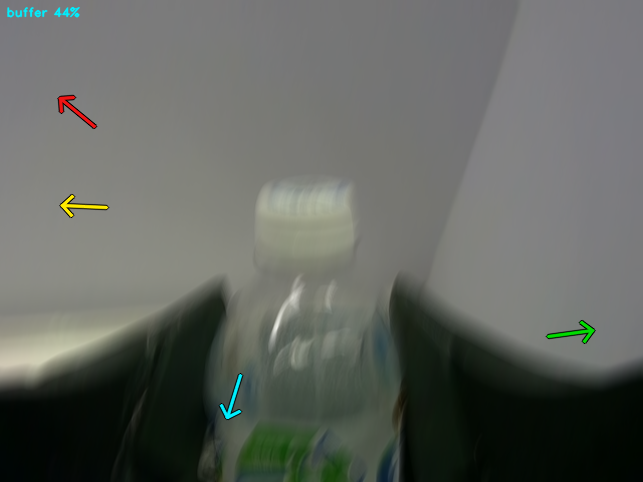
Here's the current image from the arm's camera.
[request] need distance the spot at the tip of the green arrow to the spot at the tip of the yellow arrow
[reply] 56.8 centimetres
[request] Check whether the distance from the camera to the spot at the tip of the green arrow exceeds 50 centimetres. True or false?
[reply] false
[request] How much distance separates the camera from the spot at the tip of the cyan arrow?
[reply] 10.7 centimetres
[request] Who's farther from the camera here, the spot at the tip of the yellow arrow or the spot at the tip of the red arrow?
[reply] the spot at the tip of the yellow arrow
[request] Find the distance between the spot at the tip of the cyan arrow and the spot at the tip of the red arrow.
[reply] 40.8 centimetres
